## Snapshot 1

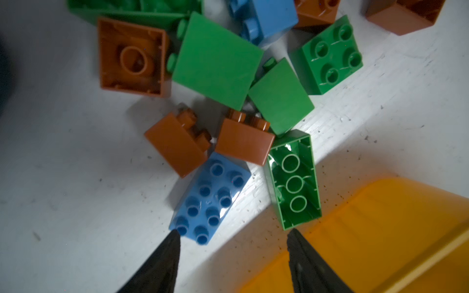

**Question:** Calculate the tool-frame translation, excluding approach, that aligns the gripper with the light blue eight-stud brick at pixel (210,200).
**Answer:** 1.5 centimeters to the left; 0.1 centimeters up

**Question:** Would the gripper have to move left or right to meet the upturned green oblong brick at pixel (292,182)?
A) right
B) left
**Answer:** A

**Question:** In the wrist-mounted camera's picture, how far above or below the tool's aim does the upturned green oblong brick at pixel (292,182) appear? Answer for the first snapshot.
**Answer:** 0.8 centimeters up

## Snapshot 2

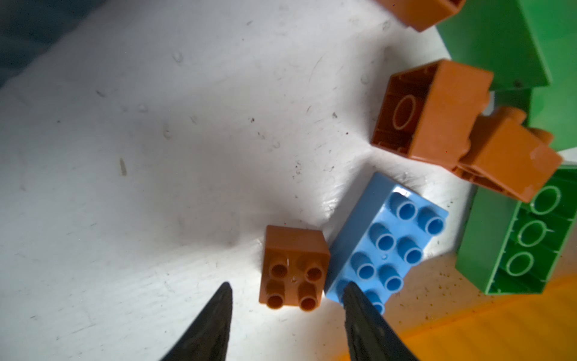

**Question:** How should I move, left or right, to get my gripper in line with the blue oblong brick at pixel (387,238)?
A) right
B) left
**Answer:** A

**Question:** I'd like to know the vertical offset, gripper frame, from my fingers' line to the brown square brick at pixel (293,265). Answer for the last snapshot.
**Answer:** 0.9 centimeters up

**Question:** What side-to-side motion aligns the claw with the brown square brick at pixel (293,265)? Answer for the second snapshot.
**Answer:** 0.4 centimeters to the right

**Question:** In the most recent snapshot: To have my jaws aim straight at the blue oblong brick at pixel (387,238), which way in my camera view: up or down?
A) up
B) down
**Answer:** A

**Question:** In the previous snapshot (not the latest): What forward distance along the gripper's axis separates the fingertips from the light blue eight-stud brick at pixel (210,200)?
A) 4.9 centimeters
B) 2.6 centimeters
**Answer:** B

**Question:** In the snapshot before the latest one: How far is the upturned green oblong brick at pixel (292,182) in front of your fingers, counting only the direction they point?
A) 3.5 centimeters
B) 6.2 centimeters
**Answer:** A

